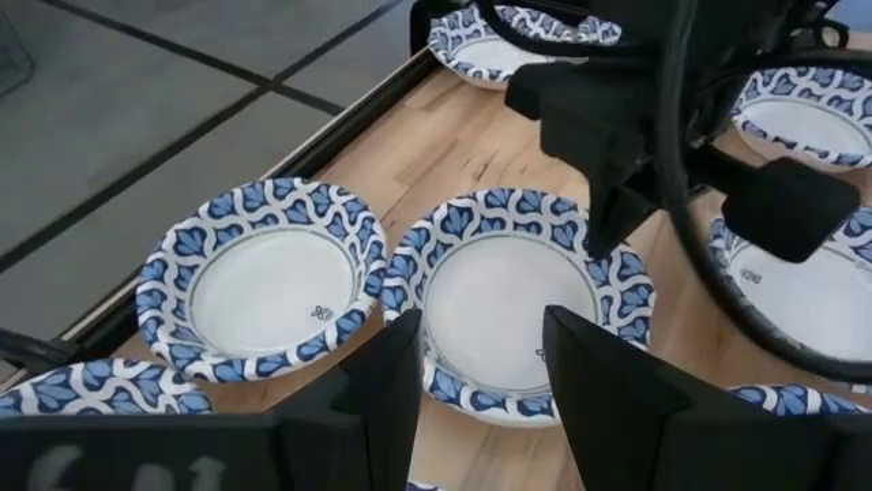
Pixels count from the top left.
To touch the blue-rimmed white bowl seen at x=113, y=386, the robot must shift its gripper 22 cm left, 12 cm down and 14 cm forward.
